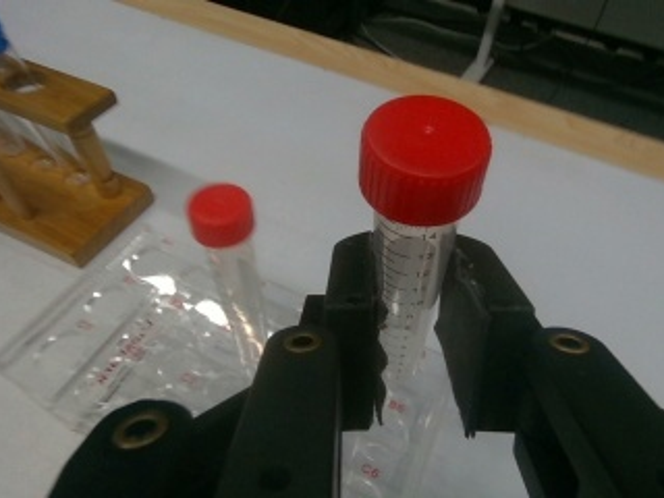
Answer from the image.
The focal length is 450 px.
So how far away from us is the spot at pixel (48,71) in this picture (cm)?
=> About 26.5 centimeters.
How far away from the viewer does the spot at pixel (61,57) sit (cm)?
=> About 43.9 centimeters.
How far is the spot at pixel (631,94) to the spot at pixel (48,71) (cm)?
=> About 191.9 centimeters.
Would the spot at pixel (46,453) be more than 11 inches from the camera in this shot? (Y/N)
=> N.
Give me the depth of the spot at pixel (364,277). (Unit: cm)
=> About 8.4 centimeters.
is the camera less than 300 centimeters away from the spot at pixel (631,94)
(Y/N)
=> Y.
